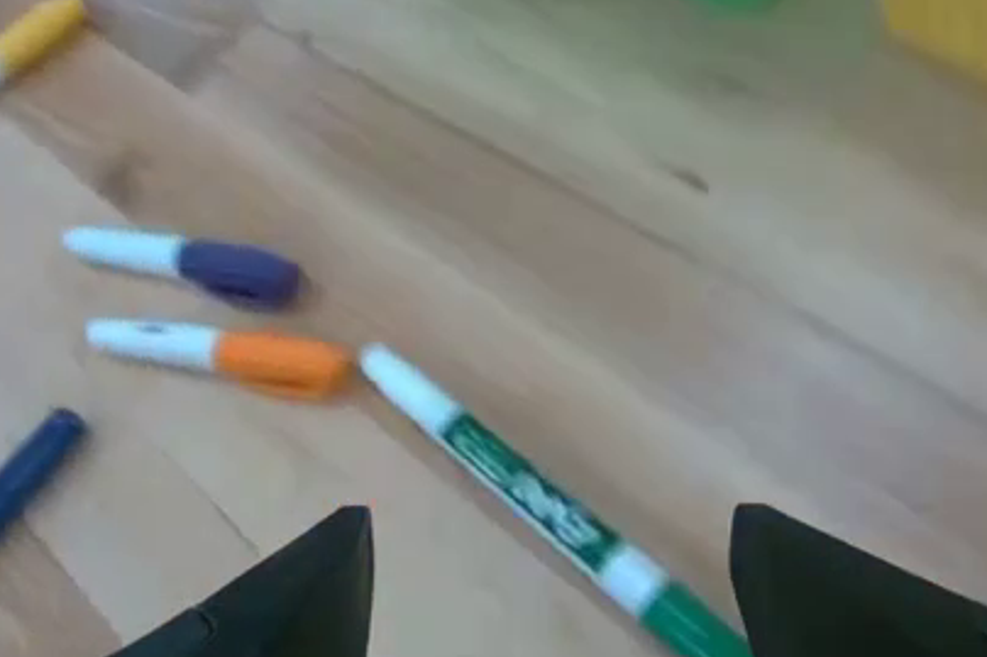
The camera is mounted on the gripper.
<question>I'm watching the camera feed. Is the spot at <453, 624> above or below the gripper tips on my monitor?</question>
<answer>below</answer>
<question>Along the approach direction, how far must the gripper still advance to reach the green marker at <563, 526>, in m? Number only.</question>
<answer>0.053</answer>
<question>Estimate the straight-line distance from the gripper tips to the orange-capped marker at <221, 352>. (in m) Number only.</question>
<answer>0.132</answer>
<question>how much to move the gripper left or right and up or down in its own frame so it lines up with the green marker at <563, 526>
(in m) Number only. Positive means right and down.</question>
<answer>(0.008, 0.030)</answer>
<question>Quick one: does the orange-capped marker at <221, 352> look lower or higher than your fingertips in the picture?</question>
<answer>higher</answer>
